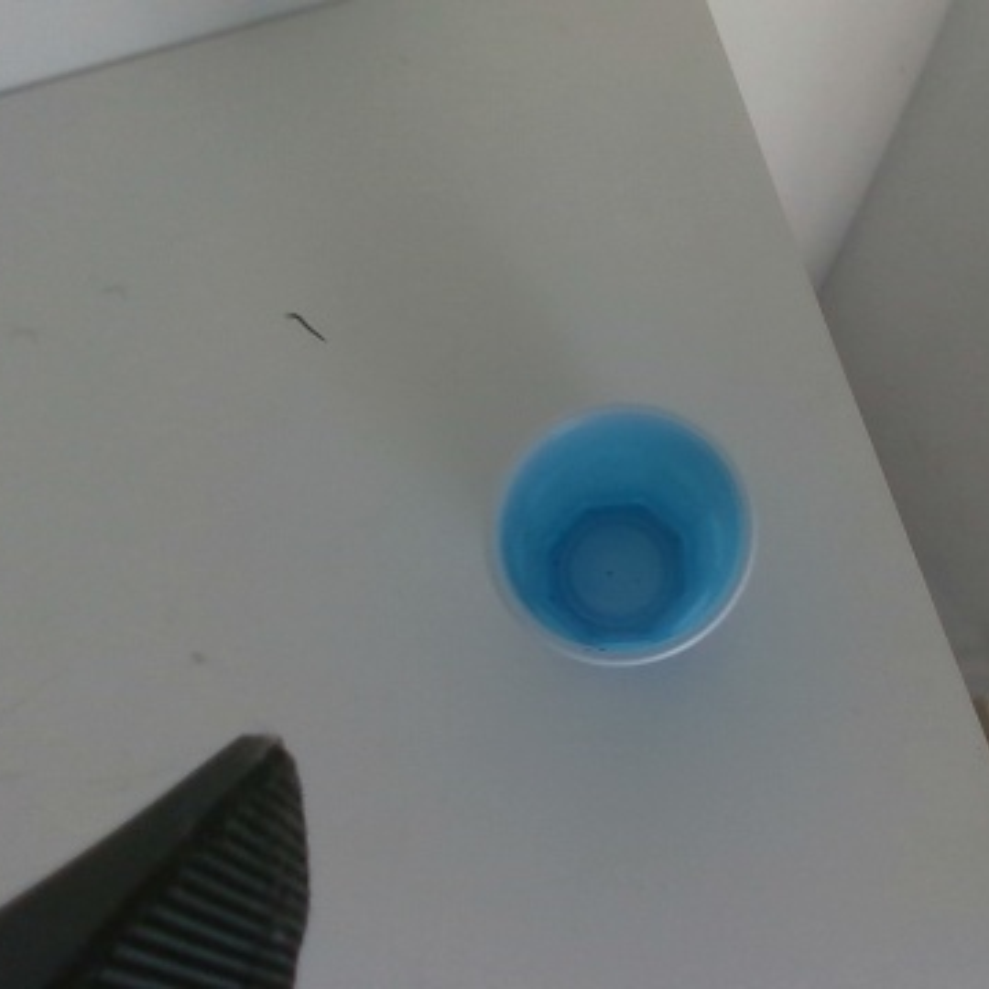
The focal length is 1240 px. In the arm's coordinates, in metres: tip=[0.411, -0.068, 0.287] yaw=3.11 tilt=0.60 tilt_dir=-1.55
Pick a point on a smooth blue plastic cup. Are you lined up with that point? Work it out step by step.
Smooth blue plastic cup: at (622, 520)
Spot straight below the gripper: (674, 811)
Offset right in the image ≈ -0.017 m
Offset up in the image ≈ 0.095 m
Image right, in the arm's axes = (cos(yaw), sin(yaw)) = (cos(3.11), sin(3.11)) = (-1.000, 0.032)
Image up, in the arm's axes = (-sin(yaw), cos(yaw)) = (-0.032, -1.000)
Move = offset right * image right + offset up * image up = -0.017 * (-1.000, 0.032) + 0.095 * (-0.032, -1.000) = (0.014, -0.096) m
Goal = tip + move = (0.411, -0.068) + (0.014, -0.096) = (0.425, -0.164) m
Distance to move = sqrt(0.014^2 + (-0.096)^2) = 0.097 m
Lined up (within 0.02 m)? 0.097 >= 0.02, so no
